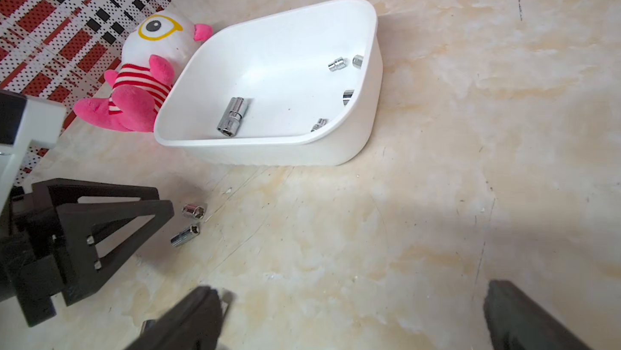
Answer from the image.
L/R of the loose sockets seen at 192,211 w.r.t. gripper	left
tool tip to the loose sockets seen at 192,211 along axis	182 mm
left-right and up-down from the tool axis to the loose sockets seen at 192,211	left by 171 mm / down by 112 mm
